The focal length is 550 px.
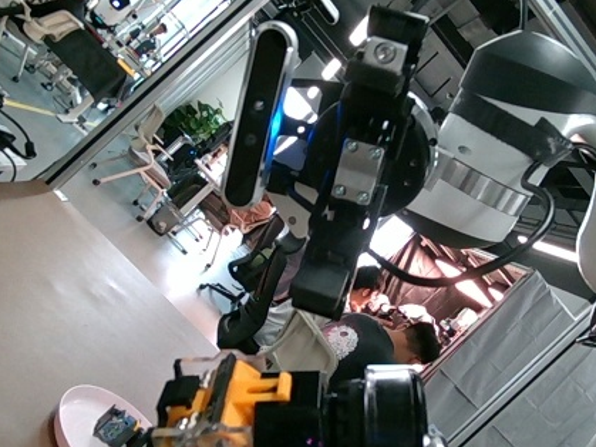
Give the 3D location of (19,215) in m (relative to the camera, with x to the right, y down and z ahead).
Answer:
(-0.496, -0.013, 1.014)

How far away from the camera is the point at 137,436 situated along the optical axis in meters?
0.70

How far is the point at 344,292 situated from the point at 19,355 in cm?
54.3

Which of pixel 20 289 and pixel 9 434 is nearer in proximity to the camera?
pixel 9 434

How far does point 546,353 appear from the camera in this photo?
4.811 ft

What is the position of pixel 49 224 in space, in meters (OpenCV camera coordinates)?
(-0.481, 0.003, 1.098)

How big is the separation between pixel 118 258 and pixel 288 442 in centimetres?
121.4

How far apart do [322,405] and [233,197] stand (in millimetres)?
200

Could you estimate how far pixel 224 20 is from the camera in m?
1.21

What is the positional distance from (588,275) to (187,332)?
0.88 meters

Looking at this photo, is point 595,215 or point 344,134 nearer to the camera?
point 344,134

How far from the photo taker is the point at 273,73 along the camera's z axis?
0.29 m

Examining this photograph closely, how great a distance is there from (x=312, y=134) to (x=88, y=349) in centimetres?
66.2

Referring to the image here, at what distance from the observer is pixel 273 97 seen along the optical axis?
0.30m

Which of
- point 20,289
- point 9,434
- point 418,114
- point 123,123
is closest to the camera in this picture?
point 418,114

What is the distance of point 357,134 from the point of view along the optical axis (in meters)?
0.29

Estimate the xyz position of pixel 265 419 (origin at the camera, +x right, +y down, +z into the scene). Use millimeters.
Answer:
(-8, 46, 129)

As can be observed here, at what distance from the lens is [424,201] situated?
0.41m

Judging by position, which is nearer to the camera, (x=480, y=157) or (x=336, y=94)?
(x=336, y=94)

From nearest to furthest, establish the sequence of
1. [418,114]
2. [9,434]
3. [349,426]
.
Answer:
1. [349,426]
2. [418,114]
3. [9,434]

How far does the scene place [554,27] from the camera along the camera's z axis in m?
1.22

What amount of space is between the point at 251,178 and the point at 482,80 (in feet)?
0.70

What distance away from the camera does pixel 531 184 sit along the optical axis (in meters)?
0.41
